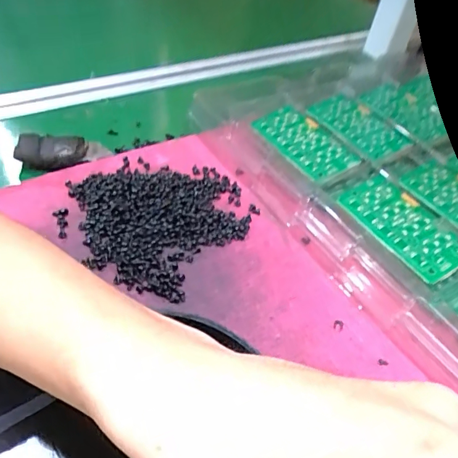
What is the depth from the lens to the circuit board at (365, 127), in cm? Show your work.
Edges: (307, 108), (410, 144)
Physical size parallel to the image plane ≈ 10.0 cm
Apparent size = √((410 - 307)² + (144 - 108)²) = 109 px
Focal length ≈ 450 px
Distance from the camera = focal length × physical size / apparent size = 450 × 10.0 / 109 = 41.3 cm
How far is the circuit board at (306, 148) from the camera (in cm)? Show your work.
Edges: (269, 113), (341, 172)
Physical size parallel to the image plane ≈ 7.8 cm
Apparent size = √((341 - 269)² + (172 - 113)²) = 93 px
Distance from the camera = focal length × physical size / apparent size = 450 × 7.8 / 93 = 37.7 cm
